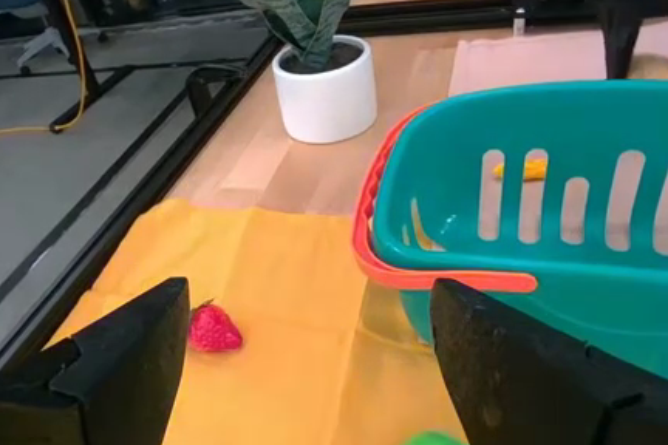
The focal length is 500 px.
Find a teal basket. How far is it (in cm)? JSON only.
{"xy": [659, 303], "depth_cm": 18.1}
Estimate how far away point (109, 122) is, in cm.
261.5
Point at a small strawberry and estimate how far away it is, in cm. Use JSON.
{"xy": [212, 334], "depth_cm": 31.1}
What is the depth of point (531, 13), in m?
0.567
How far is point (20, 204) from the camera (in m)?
2.164
